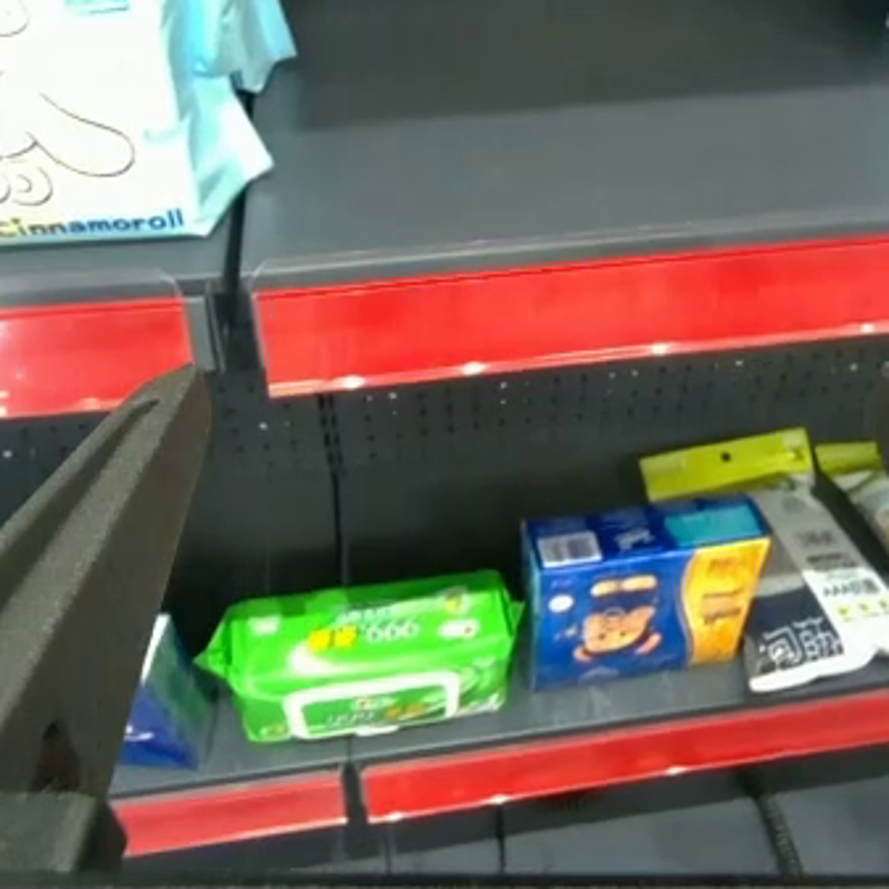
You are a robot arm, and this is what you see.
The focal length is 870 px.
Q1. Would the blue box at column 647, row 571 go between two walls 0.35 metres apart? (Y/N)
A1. Y

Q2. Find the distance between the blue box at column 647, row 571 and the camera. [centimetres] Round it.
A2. 57 centimetres

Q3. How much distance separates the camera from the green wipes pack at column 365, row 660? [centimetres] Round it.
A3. 57 centimetres

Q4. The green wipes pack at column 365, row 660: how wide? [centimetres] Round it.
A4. 10 centimetres

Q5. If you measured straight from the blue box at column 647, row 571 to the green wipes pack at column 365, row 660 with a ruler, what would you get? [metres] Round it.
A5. 0.19 metres

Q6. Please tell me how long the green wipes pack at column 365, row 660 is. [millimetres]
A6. 192 millimetres

